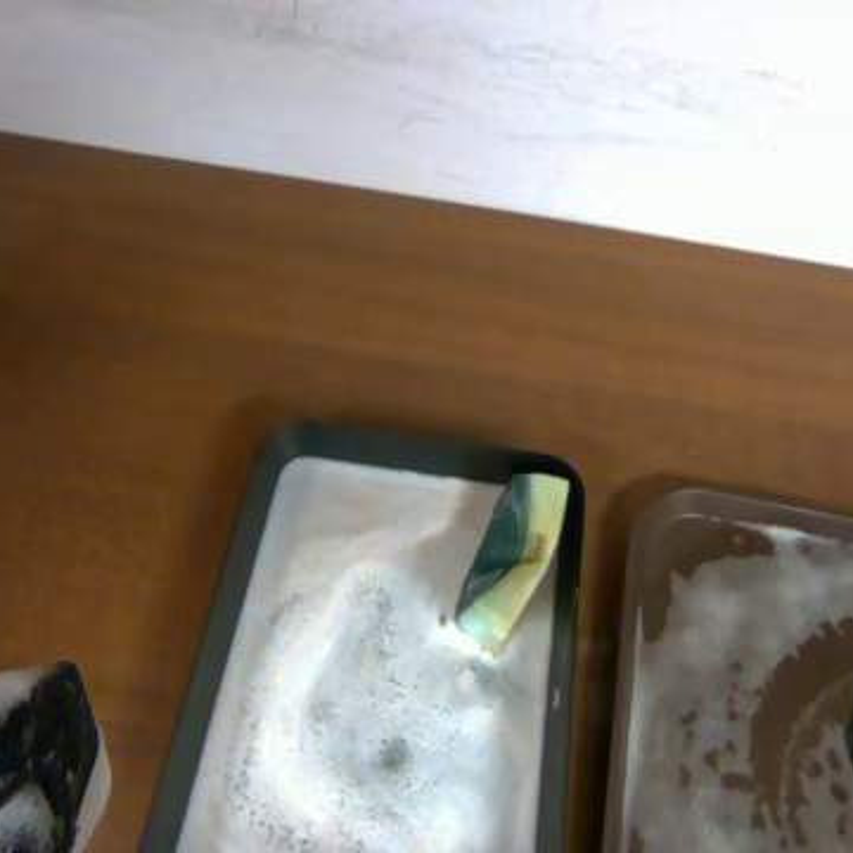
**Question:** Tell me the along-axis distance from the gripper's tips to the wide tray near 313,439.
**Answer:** The wide tray near 313,439: 13.5 in.

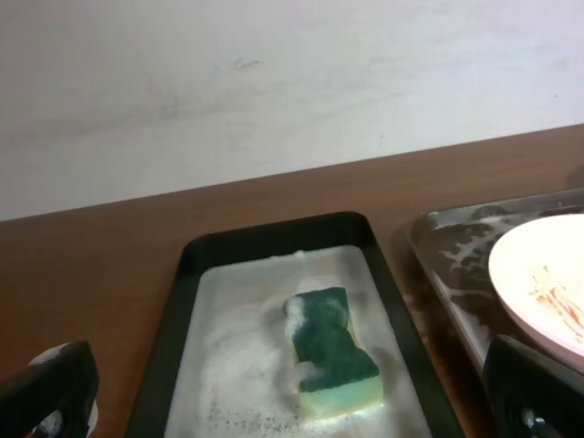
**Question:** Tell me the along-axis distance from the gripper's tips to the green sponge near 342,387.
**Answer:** The green sponge near 342,387: 4.1 in.

